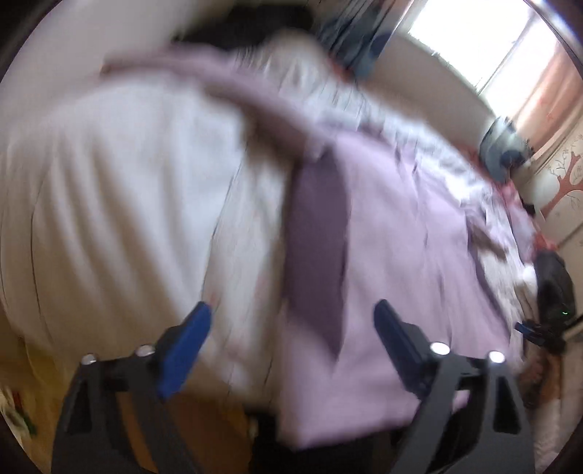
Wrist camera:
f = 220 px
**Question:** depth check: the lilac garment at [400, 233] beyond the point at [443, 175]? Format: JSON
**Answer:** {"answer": false}

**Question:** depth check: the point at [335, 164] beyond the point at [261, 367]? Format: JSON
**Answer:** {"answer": true}

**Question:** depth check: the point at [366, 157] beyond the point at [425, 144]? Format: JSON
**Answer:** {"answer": false}

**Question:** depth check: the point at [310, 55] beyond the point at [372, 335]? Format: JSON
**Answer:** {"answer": true}

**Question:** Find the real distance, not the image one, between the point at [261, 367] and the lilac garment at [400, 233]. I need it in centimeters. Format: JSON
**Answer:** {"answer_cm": 30.7}

